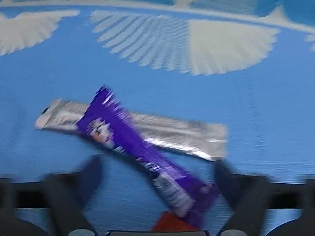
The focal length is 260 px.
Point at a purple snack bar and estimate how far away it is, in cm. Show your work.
Pixel: (133, 145)
Edge pixels: (89, 105), (209, 208)
Size in pixels = sqrt((209 - 89)**2 + (208 - 105)**2) = 158 px
Real size ~ 11.6 cm
Depth = focal length * real size / size in pixels = 260 * 11.6 / 158 = 19.1 cm
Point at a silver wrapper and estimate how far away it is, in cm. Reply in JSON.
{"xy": [178, 135], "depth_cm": 20.9}
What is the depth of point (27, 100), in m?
0.24
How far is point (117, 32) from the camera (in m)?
0.34
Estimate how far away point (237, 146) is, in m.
0.21
